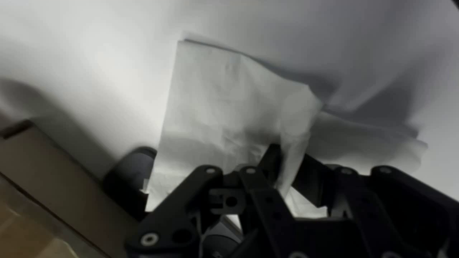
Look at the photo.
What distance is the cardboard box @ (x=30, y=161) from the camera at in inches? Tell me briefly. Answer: Estimated at 6.0 in.
